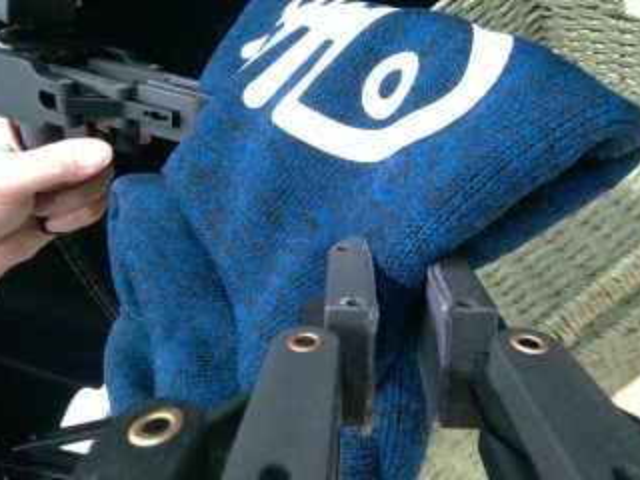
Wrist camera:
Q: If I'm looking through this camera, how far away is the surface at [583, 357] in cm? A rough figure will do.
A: The depth is 19 cm.
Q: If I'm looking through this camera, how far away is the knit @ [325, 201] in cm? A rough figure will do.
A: The depth is 11 cm.
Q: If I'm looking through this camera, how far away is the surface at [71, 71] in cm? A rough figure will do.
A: The depth is 21 cm.
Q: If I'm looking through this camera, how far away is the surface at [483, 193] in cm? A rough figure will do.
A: The depth is 8 cm.
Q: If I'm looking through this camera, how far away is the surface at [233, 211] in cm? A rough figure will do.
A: The depth is 13 cm.
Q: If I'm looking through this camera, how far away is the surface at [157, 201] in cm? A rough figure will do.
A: The depth is 18 cm.
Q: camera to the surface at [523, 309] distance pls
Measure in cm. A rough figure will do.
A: The depth is 29 cm.
